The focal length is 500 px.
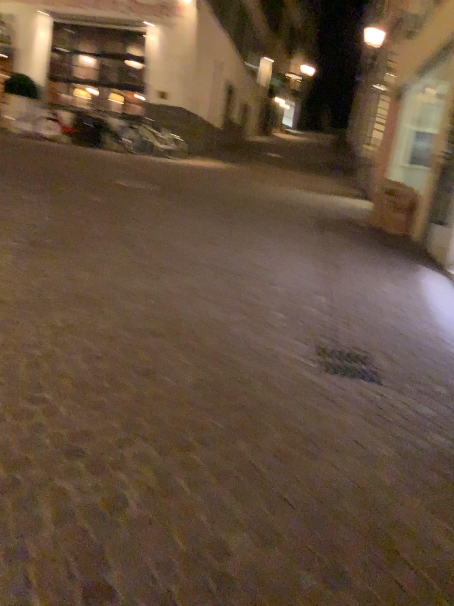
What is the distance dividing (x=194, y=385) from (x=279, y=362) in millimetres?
687

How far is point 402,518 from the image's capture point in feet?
6.16

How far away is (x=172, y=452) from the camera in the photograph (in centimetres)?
204

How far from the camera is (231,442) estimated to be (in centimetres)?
217

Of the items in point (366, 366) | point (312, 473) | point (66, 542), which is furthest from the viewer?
point (366, 366)

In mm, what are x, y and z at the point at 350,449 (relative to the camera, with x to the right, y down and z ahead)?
(556, 688, 2256)

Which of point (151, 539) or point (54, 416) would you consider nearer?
point (151, 539)

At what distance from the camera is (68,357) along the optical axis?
8.84 feet

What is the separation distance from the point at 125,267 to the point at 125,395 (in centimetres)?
207

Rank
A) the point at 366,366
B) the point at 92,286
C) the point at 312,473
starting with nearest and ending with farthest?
the point at 312,473 → the point at 366,366 → the point at 92,286

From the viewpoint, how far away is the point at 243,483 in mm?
1917

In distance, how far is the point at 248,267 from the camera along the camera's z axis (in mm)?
4973

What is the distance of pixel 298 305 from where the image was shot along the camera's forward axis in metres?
4.19

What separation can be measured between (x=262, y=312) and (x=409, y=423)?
5.14ft

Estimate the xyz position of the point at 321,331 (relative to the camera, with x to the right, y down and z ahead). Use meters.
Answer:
(0.71, 0.26, 3.73)

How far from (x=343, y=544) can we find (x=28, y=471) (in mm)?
1131

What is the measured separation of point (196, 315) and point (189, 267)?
3.65 ft

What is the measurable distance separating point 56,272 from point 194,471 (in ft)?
8.06

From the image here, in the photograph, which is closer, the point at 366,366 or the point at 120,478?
the point at 120,478

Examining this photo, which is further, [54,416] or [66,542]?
[54,416]

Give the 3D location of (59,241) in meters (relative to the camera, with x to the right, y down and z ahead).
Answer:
(-1.56, -0.51, 4.68)

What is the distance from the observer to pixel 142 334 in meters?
3.15

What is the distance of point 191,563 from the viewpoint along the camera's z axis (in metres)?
1.53
